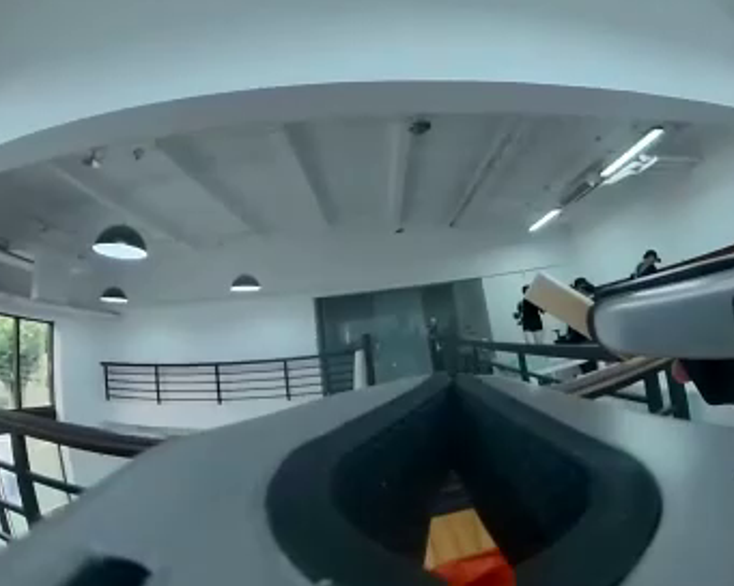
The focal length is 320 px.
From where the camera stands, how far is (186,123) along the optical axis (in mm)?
1223

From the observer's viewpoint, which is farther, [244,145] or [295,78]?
[244,145]

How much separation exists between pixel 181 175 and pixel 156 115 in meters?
3.810

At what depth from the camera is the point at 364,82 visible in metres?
1.058

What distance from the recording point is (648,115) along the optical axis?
115.8 cm

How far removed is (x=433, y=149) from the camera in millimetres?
4158

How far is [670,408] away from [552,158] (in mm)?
4412

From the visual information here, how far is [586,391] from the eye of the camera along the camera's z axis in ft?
3.086

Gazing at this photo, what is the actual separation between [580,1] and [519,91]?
0.964 m

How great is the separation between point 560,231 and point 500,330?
2.716m

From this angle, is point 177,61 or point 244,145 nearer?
point 177,61

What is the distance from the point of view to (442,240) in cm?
658.6

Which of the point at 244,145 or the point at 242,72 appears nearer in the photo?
the point at 242,72

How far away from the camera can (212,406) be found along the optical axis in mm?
6843

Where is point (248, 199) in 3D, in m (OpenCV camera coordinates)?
(-2.055, -1.511, 5.402)

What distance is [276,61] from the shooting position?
1.089m

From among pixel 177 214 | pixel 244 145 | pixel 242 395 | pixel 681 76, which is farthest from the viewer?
pixel 242 395

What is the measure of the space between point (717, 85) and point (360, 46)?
2.245m

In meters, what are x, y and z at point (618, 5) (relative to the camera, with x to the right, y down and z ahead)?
(1.486, -1.724, 1.080)

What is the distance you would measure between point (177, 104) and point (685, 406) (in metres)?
2.296

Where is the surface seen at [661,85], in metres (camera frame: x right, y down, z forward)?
(1.509, -1.027, 1.002)

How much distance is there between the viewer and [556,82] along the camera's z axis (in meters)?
1.020

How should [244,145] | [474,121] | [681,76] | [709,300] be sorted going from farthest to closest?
[244,145], [474,121], [681,76], [709,300]
